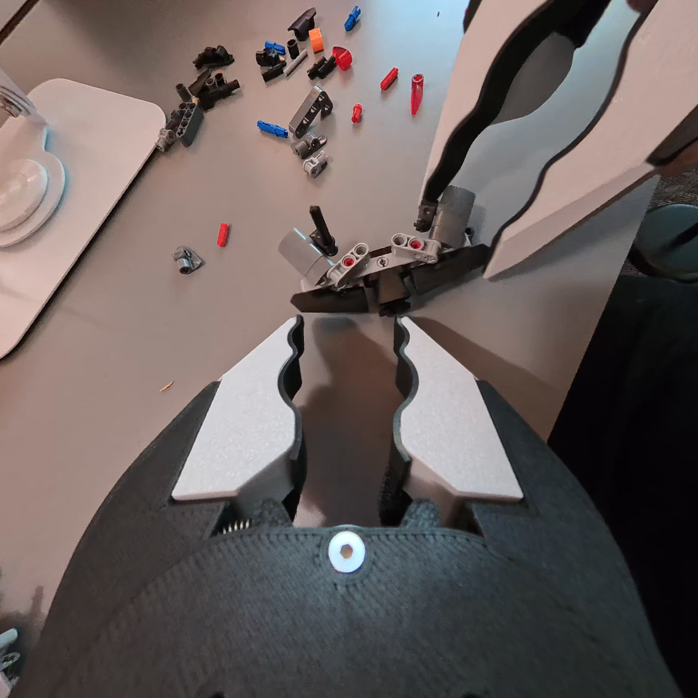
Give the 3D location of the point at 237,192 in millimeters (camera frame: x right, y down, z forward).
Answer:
(-75, -105, 197)

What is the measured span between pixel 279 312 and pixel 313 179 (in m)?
0.092

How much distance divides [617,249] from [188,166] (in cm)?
27.0

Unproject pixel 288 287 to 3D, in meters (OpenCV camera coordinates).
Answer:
(-0.036, -0.037, 0.173)

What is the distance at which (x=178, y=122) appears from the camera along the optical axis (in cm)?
21.7

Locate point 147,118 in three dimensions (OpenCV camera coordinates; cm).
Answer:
(-15.6, -17.8, 22.6)

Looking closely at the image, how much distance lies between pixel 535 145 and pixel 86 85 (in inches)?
14.08

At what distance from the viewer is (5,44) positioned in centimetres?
29.7

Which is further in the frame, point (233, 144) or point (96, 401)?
point (233, 144)

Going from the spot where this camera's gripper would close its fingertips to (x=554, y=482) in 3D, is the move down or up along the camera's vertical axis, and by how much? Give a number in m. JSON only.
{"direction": "down", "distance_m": 0.045}

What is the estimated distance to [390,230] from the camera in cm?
17.0

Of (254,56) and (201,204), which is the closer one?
(201,204)

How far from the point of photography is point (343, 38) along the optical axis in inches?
8.43

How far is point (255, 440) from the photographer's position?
7.3 cm

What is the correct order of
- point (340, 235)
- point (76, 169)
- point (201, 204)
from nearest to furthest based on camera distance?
point (340, 235), point (201, 204), point (76, 169)

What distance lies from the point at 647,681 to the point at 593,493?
10.7 cm

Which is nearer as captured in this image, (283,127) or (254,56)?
(283,127)

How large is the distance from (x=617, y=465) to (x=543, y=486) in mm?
96

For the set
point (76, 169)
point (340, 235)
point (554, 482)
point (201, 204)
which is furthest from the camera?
point (76, 169)

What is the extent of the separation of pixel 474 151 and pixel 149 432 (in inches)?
9.79

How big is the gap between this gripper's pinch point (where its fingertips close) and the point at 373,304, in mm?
18

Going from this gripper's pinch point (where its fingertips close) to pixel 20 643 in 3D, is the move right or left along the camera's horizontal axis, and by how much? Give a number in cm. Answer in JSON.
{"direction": "left", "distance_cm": 16.7}

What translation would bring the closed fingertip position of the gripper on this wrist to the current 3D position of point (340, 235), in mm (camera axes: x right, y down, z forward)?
(-5, -52, 24)

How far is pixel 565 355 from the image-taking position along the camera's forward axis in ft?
0.451

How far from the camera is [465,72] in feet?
0.370

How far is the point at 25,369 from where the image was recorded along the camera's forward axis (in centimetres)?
19.2

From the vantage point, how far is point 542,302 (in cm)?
14.5
